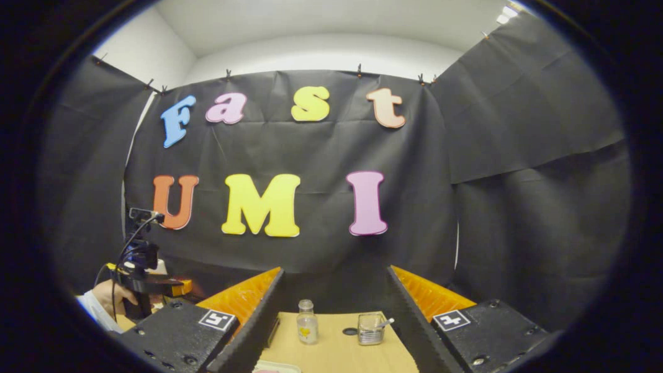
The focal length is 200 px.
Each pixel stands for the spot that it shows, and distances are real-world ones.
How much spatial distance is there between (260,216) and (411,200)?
0.667 metres

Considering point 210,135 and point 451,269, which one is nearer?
point 451,269

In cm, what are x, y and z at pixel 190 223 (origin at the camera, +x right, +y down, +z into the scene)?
(-67.1, 19.3, 75.4)

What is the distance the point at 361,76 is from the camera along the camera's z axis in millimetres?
994

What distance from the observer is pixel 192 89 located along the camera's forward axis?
89.0 centimetres

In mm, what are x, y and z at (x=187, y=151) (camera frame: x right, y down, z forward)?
(-755, -218, 826)

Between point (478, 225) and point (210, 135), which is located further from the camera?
point (210, 135)

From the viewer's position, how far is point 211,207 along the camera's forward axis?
783mm

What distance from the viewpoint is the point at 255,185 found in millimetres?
833

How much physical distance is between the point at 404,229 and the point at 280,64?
126.6 centimetres

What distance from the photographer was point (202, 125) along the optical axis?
2.830ft

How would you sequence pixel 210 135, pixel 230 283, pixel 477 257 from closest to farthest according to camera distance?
pixel 477 257 < pixel 230 283 < pixel 210 135

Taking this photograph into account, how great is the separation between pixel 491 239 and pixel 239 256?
1039 mm

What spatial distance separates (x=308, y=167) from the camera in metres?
0.867

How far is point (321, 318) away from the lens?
596 millimetres

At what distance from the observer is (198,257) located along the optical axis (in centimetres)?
72.5

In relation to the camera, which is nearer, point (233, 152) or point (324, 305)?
point (324, 305)

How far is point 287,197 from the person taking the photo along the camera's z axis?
0.832m

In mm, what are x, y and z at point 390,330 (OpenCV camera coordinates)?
(199, 549, 479)

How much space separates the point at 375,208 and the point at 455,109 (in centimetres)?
70.6

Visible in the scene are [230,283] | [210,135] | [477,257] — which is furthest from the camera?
[210,135]

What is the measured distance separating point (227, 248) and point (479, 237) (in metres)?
1.073

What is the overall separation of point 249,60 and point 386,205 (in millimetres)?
1342
